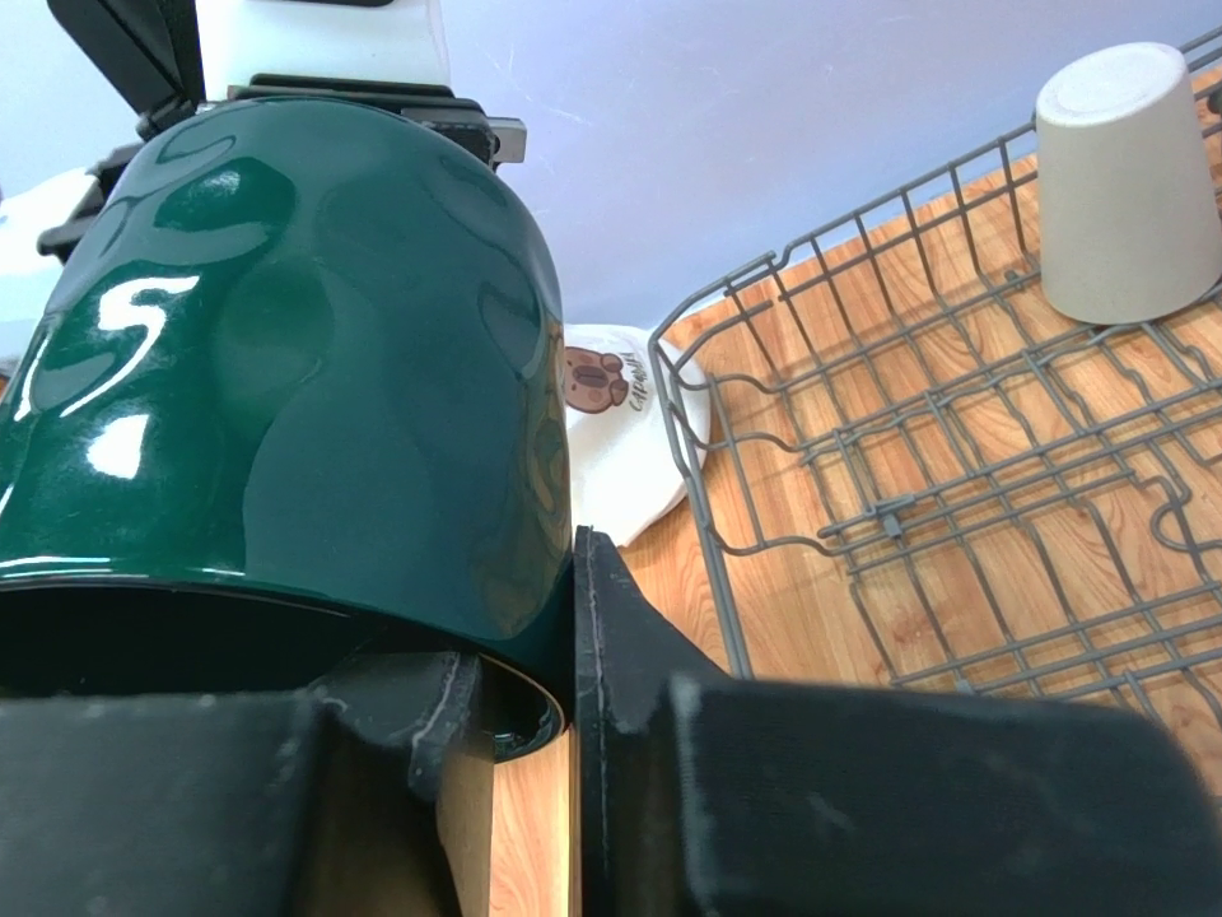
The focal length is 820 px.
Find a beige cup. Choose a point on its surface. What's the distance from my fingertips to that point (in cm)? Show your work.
Where the fingertips would meet: at (527, 550), depth ≈ 14.9 cm
Beige cup: at (1122, 182), depth ≈ 40.5 cm
Ahead = object depth − fingertip depth = 40.5 − 14.9 = 25.6 cm
Right of the fingertips ≈ 29.5 cm
Down from the fingertips ≈ -15.3 cm
Total distance = √(ahead² + right² + down²) = √(25.6² + 29.5² + (-15.3)²) = 41.9 cm
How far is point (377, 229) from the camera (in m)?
0.113
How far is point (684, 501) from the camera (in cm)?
57.6
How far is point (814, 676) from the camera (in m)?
0.455
